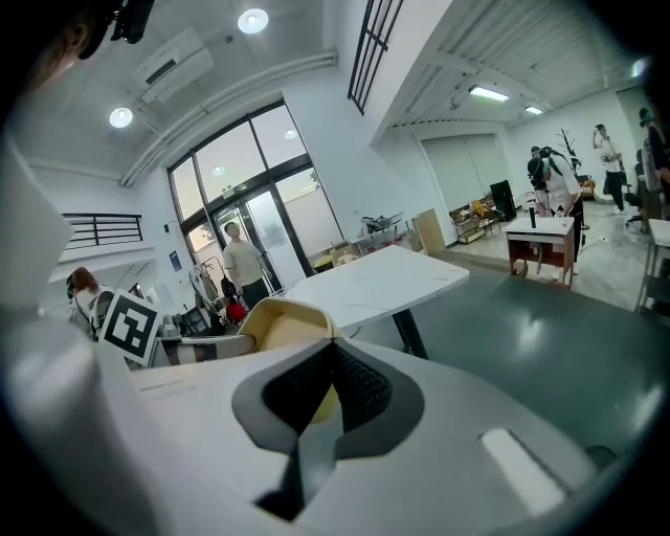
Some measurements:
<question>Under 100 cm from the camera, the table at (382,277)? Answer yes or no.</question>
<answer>Yes</answer>
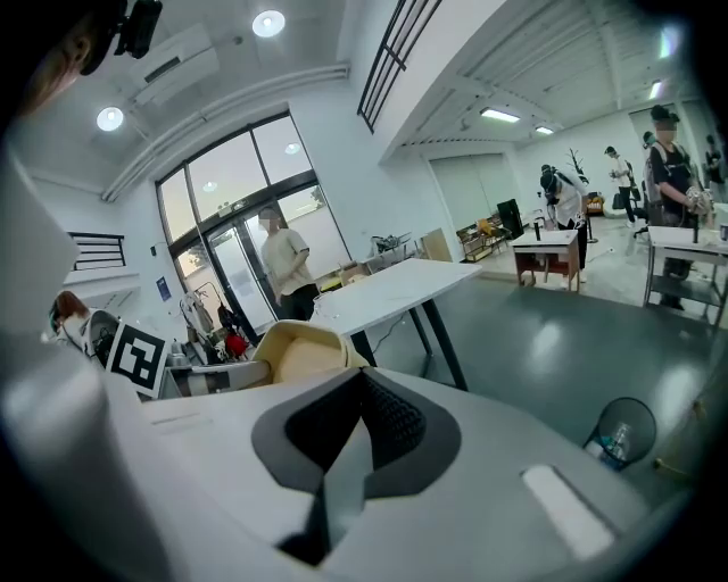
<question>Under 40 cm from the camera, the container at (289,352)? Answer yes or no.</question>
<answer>Yes</answer>
